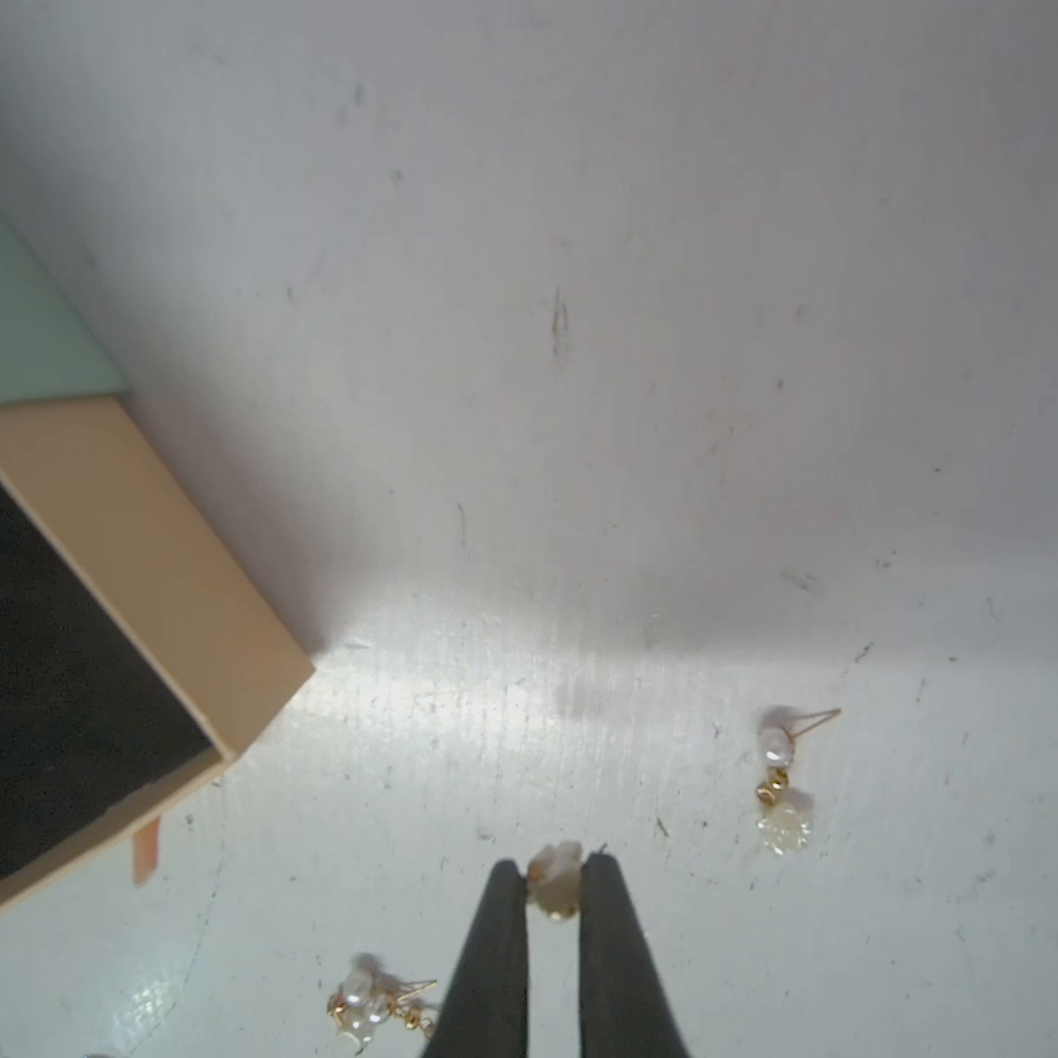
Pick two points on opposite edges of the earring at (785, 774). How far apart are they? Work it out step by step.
Real size ≈ 3.0 cm
Endpoints: (768, 847), (800, 717)
Size in pixels = √((800 − 768)² + (847 − 717)²) = 134 px
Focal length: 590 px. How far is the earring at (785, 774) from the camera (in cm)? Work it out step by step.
Depth = focal length × real size ÷ size in pixels = 590 × 3.0 ÷ 134 = 13.2 cm
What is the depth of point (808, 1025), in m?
0.153
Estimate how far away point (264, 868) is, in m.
0.149
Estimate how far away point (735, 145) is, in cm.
10.0
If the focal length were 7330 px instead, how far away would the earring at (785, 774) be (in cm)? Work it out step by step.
Depth = focal length × real size ÷ size in pixels = 7330 × 3.0 ÷ 134 = 164.1 cm
